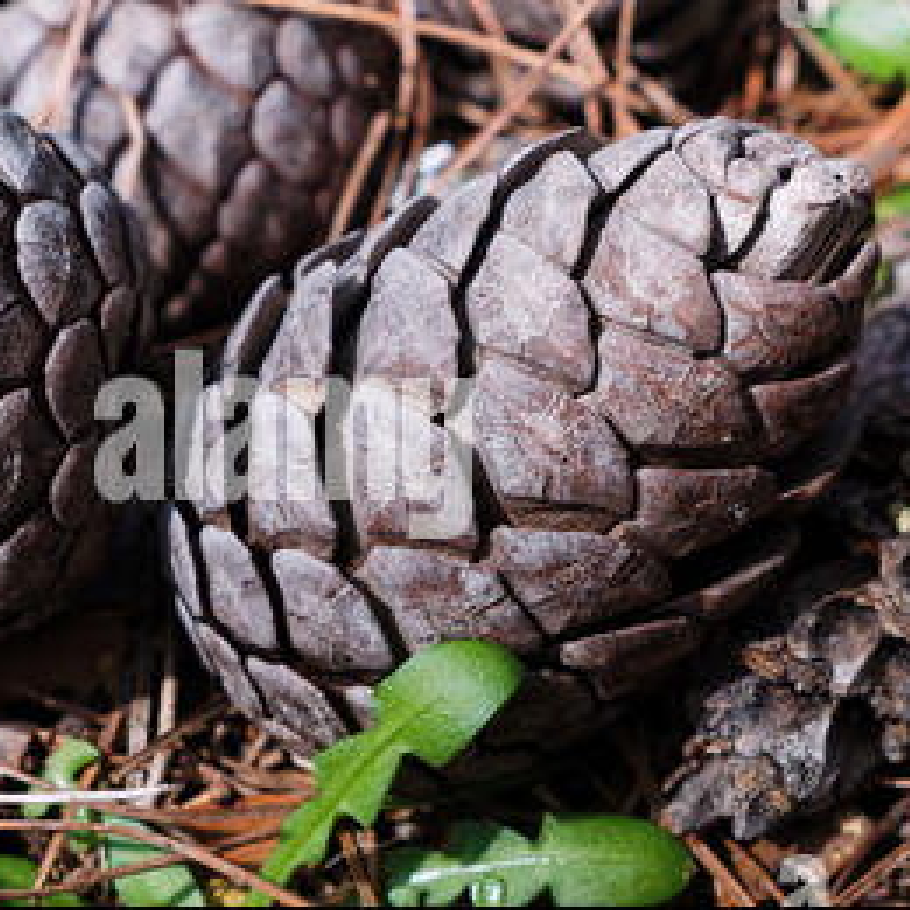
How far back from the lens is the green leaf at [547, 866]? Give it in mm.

roughly 239 millimeters

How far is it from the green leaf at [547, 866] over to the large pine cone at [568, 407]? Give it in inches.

roughly 2.4 inches

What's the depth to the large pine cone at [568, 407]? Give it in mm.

roughly 217 millimeters

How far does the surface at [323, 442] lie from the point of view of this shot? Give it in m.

roughly 0.226 meters

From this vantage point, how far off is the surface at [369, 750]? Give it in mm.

roughly 228 millimeters

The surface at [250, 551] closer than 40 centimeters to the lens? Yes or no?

yes

